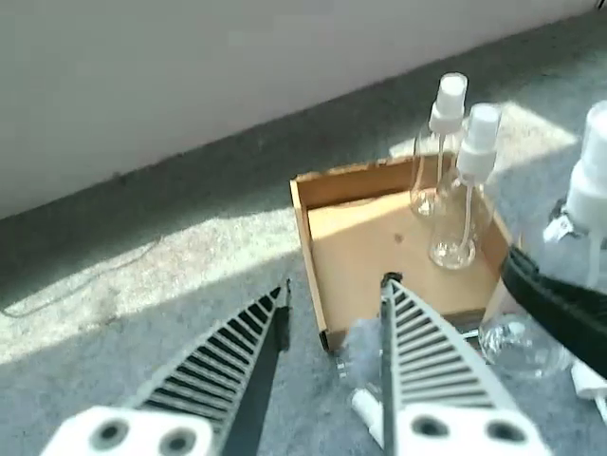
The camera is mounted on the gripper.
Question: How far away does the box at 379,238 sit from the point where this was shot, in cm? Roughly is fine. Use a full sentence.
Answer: Measured from the camera, the box at 379,238 is 37 centimetres away.

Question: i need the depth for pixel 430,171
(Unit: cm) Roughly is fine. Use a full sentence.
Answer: The range from the camera to pixel 430,171 is 33 centimetres.

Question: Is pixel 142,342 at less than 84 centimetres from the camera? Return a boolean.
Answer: true

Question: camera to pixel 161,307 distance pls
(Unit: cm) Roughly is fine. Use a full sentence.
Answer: The distance from the camera to pixel 161,307 is 36 centimetres.

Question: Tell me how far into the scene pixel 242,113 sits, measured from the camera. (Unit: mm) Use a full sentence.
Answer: From the viewpoint of this photo, pixel 242,113 is 480 millimetres away.

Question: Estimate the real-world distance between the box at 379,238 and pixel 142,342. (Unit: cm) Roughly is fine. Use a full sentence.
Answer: Pixel 142,342 lies at a distance from the box at 379,238 of about 22 centimetres.

